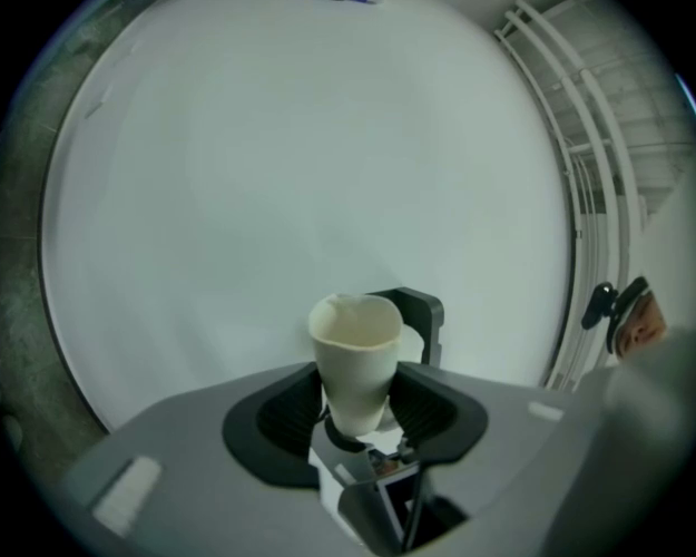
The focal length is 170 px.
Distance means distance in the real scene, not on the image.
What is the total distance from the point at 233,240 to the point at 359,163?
0.221 metres

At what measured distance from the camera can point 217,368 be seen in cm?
22.3

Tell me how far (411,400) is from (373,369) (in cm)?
3.1

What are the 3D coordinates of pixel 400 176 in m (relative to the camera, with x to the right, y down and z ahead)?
(0.085, -0.167, 0.244)

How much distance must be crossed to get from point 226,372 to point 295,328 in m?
0.153

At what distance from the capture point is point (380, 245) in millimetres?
249

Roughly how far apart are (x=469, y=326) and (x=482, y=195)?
0.877 feet

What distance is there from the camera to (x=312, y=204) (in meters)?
0.228

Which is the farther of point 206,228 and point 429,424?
point 206,228

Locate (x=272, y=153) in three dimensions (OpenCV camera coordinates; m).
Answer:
(-0.114, -0.188, 0.205)

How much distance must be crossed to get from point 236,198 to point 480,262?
1.428 ft

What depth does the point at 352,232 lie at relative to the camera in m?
0.241

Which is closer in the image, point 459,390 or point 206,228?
point 459,390

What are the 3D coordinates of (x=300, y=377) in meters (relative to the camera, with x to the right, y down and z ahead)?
(-0.027, 0.055, 0.083)

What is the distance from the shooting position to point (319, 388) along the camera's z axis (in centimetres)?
9.8

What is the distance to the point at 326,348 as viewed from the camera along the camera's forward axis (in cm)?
8.2

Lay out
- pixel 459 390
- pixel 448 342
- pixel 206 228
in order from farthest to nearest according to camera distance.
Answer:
pixel 448 342 > pixel 206 228 > pixel 459 390

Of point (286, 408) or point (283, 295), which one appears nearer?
point (286, 408)

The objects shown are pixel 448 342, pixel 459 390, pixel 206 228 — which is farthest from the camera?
pixel 448 342

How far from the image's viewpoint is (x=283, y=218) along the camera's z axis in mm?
224

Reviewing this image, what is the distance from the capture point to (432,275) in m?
0.266

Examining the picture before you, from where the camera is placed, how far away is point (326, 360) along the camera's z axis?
0.085 metres

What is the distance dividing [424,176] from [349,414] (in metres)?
0.338
